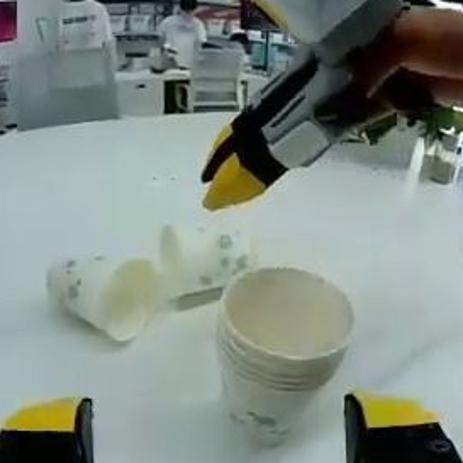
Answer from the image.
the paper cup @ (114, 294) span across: 6.0 cm
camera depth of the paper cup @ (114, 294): 28.0 cm
